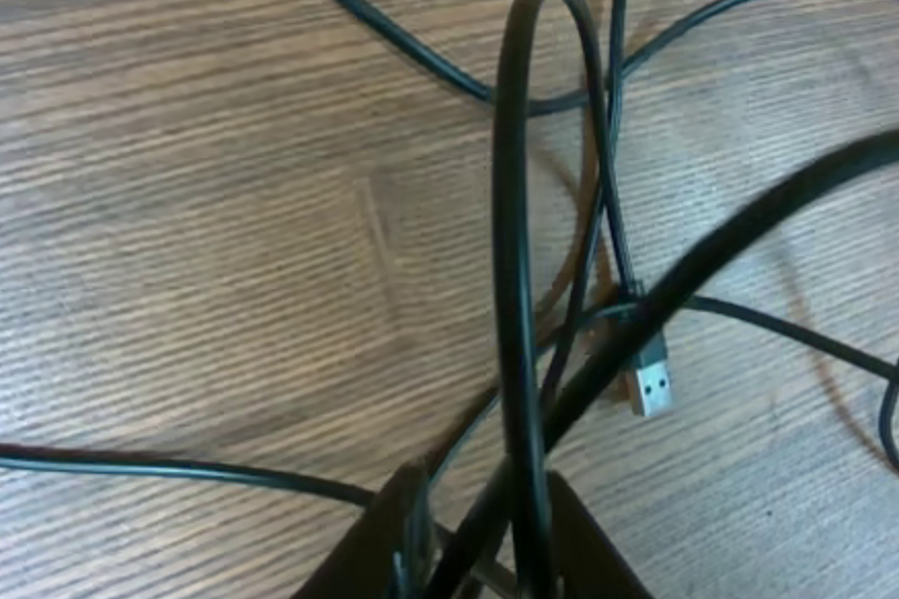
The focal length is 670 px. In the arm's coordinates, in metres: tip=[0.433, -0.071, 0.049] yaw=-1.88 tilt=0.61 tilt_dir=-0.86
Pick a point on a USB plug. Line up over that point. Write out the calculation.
USB plug: at (653, 388)
Spot straight below the gripper: (387, 425)
Error right in the picture ~ 0.069 m
Error up in the picture ~ 0.006 m
Picture right, in the arm's axes = (cos(yaw), sin(yaw)) = (cos(-1.88), sin(-1.88)) = (-0.304, -0.953)
Picture up, in the arm's axes = (-sin(yaw), cos(yaw)) = (0.953, -0.304)
Move = error right * picture right + error up * picture up = 0.069 * (-0.304, -0.953) + 0.006 * (0.953, -0.304) = (-0.015, -0.068) m
Goal = tip + move = (0.433, -0.071) + (-0.015, -0.068) = (0.418, -0.139) m
Distance to move = sqrt((-0.015)**2 + (-0.068)**2) = 0.070 m
Already lined up (within 0.02 m)? 0.070 >= 0.02, so no
